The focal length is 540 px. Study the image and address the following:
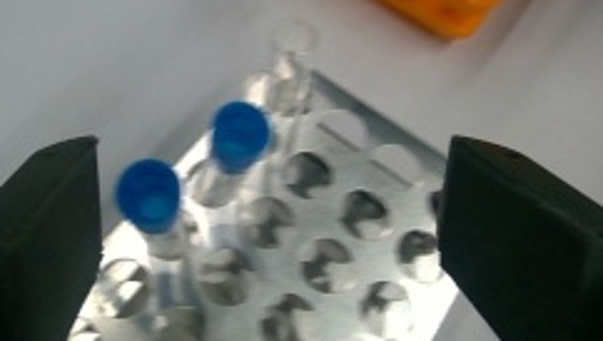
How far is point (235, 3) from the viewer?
0.313 m

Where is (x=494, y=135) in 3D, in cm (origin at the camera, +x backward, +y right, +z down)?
(-31.3, 10.4, -2.0)

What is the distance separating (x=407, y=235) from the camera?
0.194m

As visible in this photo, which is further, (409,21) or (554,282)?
(409,21)

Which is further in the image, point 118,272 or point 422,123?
point 422,123

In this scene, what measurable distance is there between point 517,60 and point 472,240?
0.902 feet

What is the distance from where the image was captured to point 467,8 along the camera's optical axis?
0.293 metres

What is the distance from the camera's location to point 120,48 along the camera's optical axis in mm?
283

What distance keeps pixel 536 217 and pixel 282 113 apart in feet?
0.434

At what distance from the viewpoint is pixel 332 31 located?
32.0cm

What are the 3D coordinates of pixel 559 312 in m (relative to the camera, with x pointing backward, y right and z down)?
(-0.077, 0.033, 0.018)

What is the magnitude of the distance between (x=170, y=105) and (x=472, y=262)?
0.690 feet

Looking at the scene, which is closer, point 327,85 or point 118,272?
point 118,272

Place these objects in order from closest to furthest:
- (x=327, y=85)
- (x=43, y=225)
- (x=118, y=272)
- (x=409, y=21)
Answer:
1. (x=43, y=225)
2. (x=118, y=272)
3. (x=327, y=85)
4. (x=409, y=21)

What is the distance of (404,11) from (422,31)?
19 mm

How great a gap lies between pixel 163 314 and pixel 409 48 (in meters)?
0.226

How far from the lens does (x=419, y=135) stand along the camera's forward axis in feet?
0.993

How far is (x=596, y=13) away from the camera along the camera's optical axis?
1.215 ft

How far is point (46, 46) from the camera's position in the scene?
0.899 ft

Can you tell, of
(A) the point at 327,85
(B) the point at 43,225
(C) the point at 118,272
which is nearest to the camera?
(B) the point at 43,225

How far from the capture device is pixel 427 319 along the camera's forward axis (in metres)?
0.183

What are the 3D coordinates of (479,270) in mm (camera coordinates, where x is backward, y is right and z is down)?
(-94, 28, 16)

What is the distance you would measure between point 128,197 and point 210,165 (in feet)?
0.215
